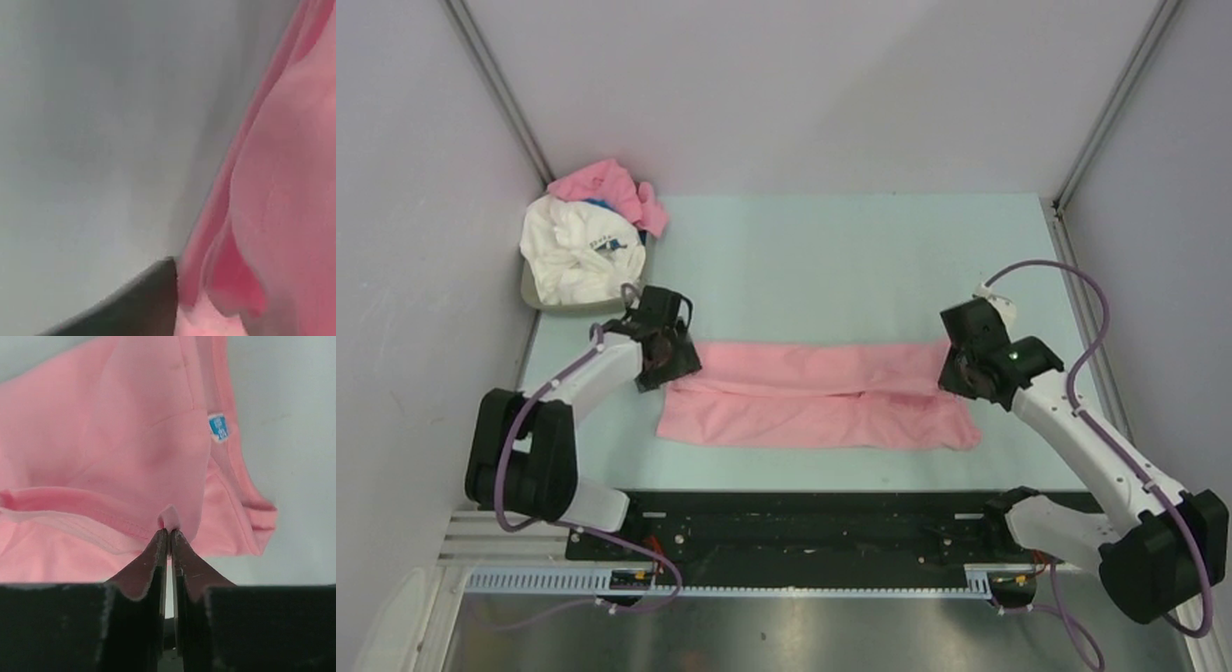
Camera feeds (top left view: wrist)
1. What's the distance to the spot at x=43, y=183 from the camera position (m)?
Around 0.179 m.
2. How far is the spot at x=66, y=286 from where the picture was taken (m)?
0.192 m from the camera.
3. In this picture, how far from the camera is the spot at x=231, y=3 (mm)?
154 mm.
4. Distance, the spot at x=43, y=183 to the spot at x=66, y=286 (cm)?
roughly 3.7 cm
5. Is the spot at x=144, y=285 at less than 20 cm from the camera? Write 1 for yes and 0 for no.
1
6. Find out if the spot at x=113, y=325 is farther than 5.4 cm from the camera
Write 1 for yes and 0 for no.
1
